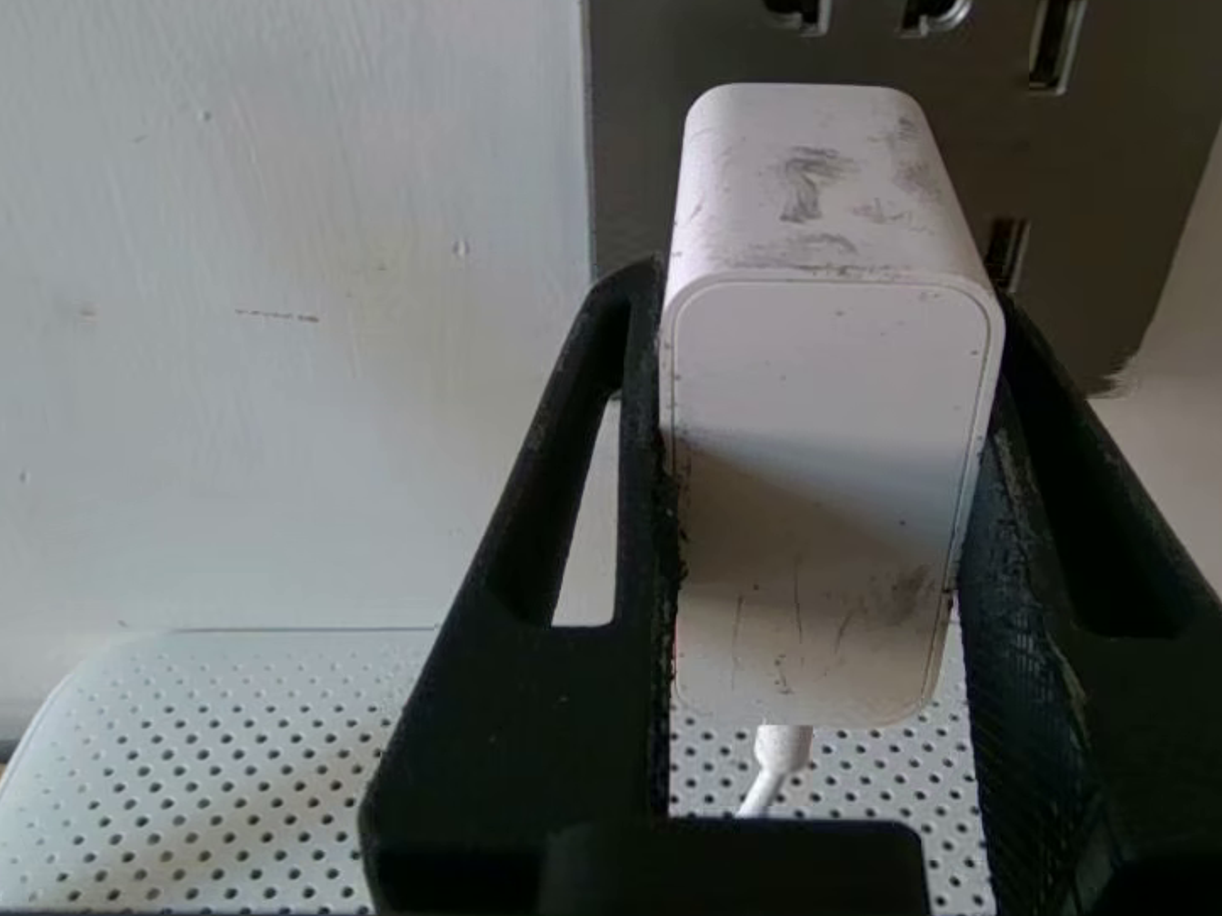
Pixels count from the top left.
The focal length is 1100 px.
### Report the depth value at the white adapter at x=829, y=318.
a. 4 inches b. 14 inches c. 7 inches d. 2 inches
a.

### What does the white adapter at x=829, y=318 measure lengthwise?
a. 6 inches b. 11 inches c. 3 inches
c.

### 3 inches: is the white adapter at x=829, y=318 wider than that?
a. No b. Yes
a.

